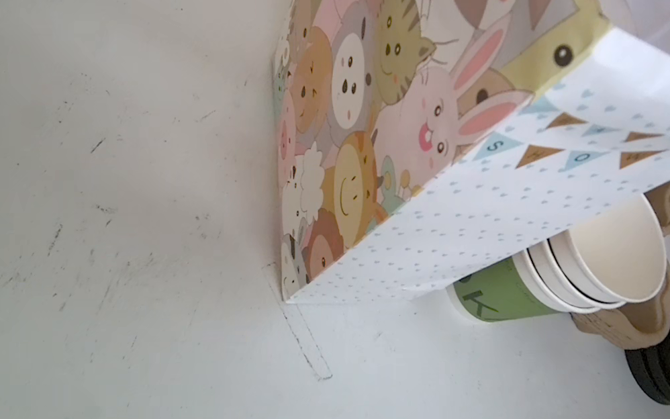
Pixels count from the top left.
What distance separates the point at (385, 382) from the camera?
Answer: 33.6 cm
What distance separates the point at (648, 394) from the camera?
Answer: 42.2 cm
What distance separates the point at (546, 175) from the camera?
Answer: 17.8 cm
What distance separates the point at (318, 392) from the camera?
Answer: 31.6 cm
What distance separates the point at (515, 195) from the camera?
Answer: 19.1 cm
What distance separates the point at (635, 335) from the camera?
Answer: 36.0 cm
